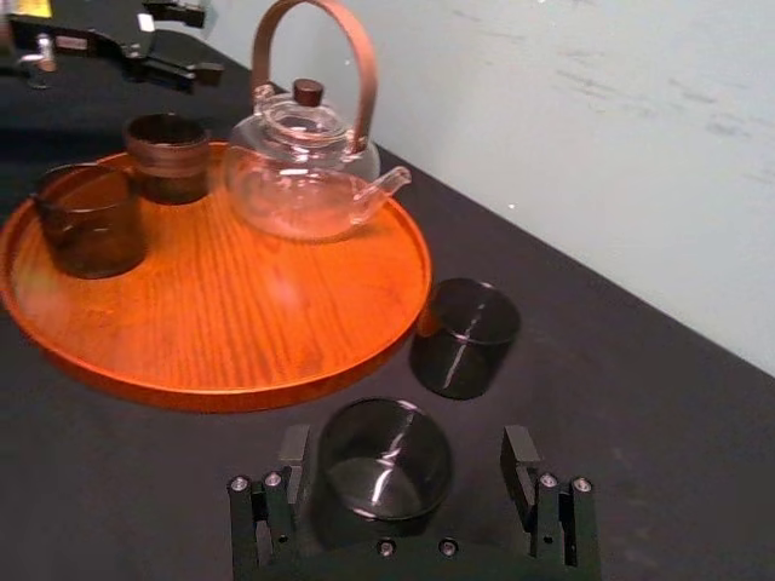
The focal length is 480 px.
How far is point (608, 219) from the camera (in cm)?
48.2
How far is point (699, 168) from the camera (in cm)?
41.1
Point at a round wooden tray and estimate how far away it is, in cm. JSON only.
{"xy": [235, 317], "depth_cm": 34.5}
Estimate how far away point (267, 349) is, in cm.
32.9
